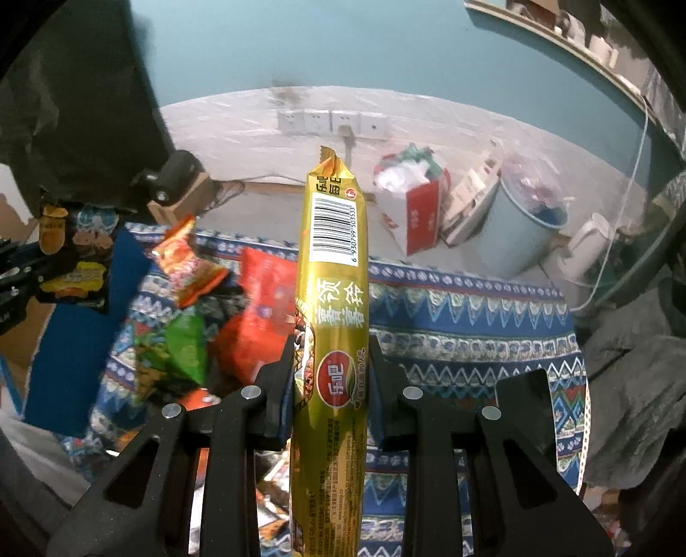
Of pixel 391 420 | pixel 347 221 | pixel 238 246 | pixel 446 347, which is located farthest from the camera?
pixel 238 246

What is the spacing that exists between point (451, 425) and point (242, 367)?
7.45 inches

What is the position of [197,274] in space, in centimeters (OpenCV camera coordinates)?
(-15.7, -0.4, 28.2)

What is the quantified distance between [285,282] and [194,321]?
10.2 centimetres

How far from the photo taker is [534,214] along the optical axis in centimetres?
51.7

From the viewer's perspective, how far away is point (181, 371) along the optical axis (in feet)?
0.669

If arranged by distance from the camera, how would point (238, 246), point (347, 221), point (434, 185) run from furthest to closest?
point (434, 185) → point (238, 246) → point (347, 221)

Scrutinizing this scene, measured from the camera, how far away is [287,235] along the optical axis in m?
0.845

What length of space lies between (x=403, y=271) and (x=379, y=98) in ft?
1.869

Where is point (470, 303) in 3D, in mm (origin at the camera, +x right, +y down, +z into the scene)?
(159, 29, 273)

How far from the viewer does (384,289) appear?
29.2 centimetres

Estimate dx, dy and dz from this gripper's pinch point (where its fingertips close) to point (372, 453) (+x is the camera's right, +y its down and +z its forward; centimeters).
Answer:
(3.9, 13.6, 8.7)

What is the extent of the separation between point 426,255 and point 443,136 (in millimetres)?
365

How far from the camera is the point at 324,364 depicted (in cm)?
9.0

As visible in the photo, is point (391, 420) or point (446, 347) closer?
point (391, 420)

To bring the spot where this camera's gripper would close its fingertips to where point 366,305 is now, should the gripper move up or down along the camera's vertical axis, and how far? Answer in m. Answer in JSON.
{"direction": "up", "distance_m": 0.025}

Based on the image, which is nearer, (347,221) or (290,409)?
(290,409)

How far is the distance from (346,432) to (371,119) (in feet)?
2.539

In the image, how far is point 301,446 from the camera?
8.1 cm

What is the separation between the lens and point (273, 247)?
0.322m

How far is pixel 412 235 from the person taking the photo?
702 millimetres

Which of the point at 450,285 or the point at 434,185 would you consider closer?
the point at 450,285

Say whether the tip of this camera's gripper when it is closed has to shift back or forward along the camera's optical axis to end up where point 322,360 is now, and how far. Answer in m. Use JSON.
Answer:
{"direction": "back", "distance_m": 0.039}

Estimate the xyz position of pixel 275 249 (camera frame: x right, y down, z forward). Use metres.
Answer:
(-0.069, -0.034, 0.320)

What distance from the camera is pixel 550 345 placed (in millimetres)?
234

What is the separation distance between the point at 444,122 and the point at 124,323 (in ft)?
2.744

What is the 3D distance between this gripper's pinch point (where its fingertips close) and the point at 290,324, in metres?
0.082
